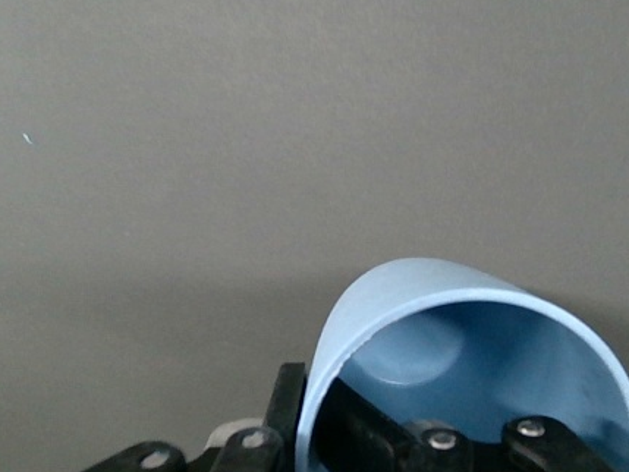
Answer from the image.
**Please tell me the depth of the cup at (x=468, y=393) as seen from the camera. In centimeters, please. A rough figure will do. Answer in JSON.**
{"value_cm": 21}

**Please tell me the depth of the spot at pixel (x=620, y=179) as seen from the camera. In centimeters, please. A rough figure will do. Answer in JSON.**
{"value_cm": 23}

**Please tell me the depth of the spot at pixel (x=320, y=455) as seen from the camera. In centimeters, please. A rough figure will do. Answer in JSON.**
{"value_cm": 14}

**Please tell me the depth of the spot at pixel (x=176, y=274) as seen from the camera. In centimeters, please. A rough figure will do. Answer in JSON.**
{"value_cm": 33}

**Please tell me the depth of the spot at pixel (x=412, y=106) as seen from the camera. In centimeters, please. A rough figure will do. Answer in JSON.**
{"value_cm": 27}

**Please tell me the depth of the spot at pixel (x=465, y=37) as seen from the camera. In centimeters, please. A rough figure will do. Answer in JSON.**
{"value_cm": 25}

